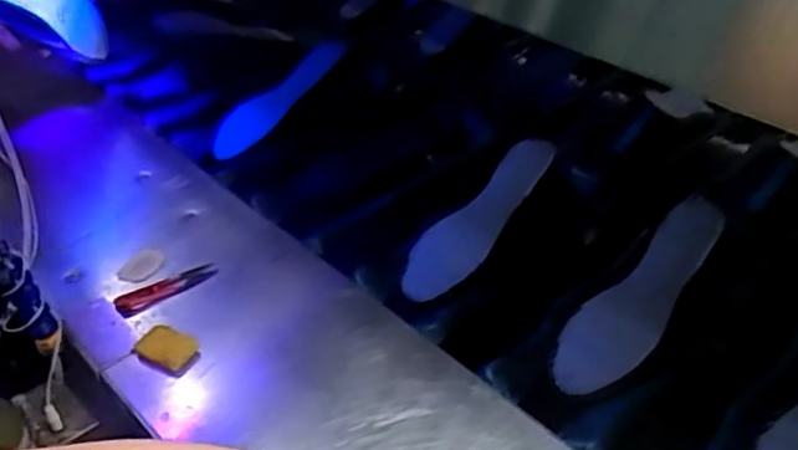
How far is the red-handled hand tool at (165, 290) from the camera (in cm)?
72.9
